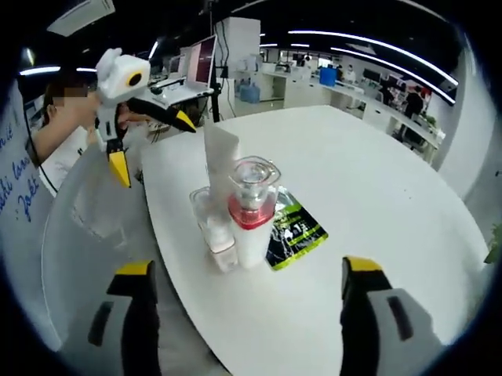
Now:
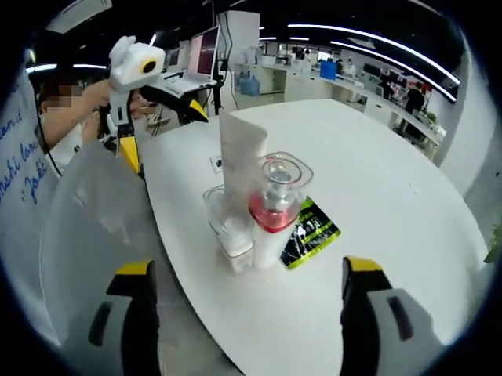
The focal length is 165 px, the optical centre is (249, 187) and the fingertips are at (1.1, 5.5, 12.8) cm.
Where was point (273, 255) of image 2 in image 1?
[257, 255]
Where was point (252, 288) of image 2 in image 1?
[238, 288]
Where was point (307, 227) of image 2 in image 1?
[295, 230]
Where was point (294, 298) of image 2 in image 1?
[279, 298]
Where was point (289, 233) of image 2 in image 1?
[273, 234]
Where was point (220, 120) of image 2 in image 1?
[205, 129]
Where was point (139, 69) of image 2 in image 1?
[125, 82]
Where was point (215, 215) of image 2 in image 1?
[199, 214]
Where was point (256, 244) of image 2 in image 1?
[238, 241]
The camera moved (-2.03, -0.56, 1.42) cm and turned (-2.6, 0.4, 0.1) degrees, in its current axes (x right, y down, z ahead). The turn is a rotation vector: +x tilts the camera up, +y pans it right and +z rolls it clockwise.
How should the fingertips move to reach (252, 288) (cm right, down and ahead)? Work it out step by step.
Match in image 1: (238, 288)
Lens distortion: too large to triangulate
Depth by eye ≈ 19.1 cm
Right of the camera ≈ 0.5 cm
Down from the camera ≈ 13.6 cm
Offset = (right, down, depth) - fingertips = (0.5, 13.6, 19.1) - (1.1, 5.5, 12.8) = (-0.6, 8.1, 6.3) cm
Between the fingers? no
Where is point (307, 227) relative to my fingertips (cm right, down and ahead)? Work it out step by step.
Match in image 1: (295, 230)
Lens distortion: too large to triangulate
Depth by eye ≈ 25.6 cm
Right of the camera ≈ 9.7 cm
Down from the camera ≈ 6.7 cm
Offset = (right, down, depth) - fingertips = (9.7, 6.7, 25.6) - (1.1, 5.5, 12.8) = (8.6, 1.2, 12.8) cm
Between the fingers? no
